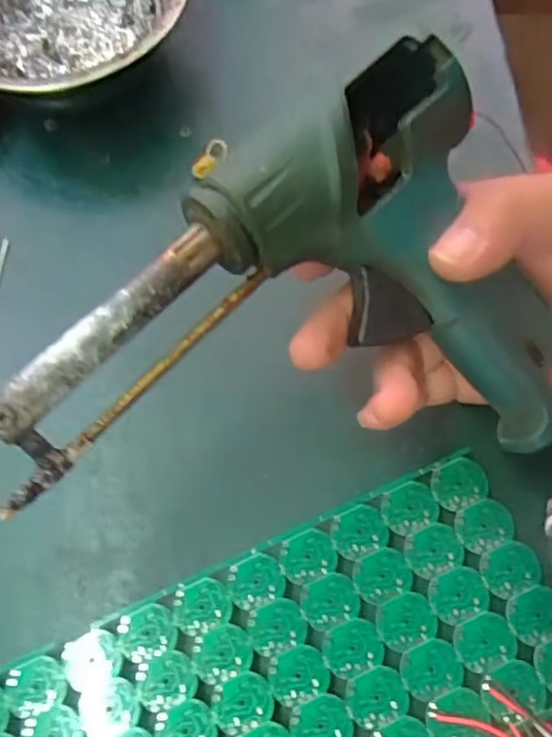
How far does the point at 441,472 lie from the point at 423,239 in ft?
0.298

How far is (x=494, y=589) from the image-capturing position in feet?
0.701

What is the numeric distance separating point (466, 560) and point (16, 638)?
0.576 ft

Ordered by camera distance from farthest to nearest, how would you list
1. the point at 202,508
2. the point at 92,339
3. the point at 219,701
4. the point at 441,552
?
the point at 202,508, the point at 441,552, the point at 219,701, the point at 92,339

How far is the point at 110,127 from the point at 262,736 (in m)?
0.291

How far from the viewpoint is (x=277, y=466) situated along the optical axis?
25.8 centimetres

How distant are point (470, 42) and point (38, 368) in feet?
0.966

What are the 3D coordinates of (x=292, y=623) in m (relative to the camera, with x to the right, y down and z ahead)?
(0.006, 0.095, 0.210)

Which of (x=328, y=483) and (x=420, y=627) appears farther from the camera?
(x=328, y=483)

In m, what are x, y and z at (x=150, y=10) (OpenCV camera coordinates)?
(-0.066, -0.184, 0.349)

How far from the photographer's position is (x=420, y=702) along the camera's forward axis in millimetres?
197

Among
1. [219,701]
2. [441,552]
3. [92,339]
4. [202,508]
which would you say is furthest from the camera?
[202,508]

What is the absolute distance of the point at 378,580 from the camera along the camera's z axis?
0.710ft

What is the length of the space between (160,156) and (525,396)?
22.5cm

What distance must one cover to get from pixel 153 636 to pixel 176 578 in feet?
0.083

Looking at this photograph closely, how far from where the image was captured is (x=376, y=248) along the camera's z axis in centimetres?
19.7

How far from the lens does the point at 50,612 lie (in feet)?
0.731

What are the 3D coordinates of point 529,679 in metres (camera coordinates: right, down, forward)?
(0.090, 0.111, 0.198)

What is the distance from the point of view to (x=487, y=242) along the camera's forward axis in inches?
7.41

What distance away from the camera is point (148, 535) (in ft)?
0.774

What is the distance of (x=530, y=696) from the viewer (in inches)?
7.69

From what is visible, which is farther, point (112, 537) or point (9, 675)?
point (112, 537)

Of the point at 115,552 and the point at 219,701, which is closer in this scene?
the point at 219,701
